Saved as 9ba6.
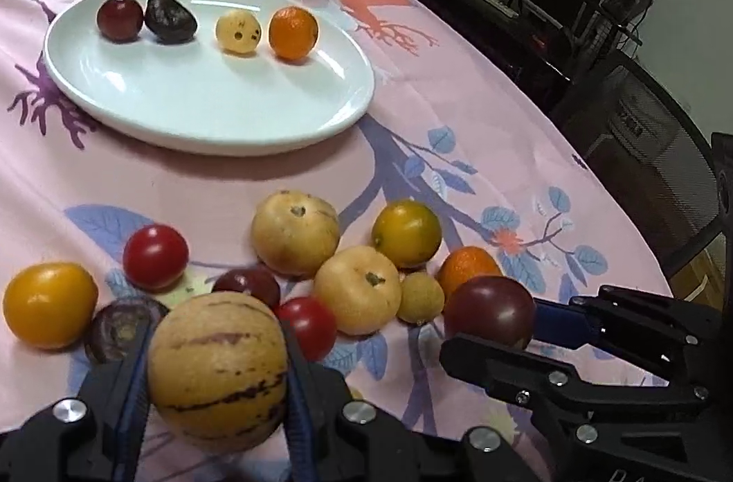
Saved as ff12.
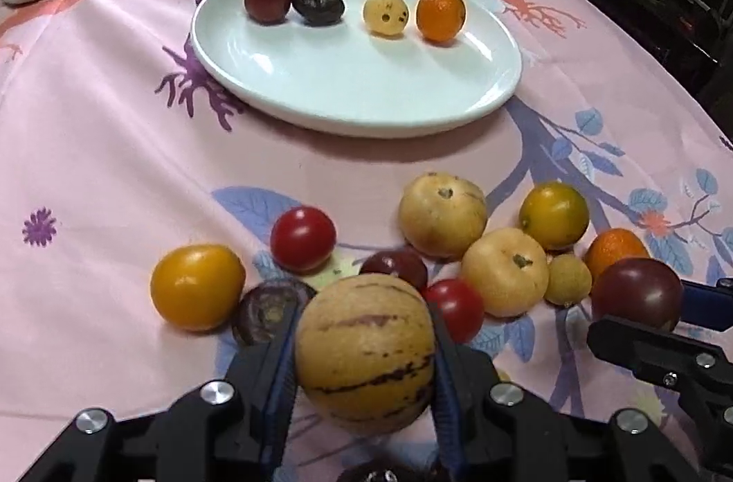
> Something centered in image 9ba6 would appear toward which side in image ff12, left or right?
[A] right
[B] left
[A]
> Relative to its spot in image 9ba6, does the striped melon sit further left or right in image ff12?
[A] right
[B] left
[A]
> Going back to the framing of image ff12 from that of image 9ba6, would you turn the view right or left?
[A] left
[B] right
[A]
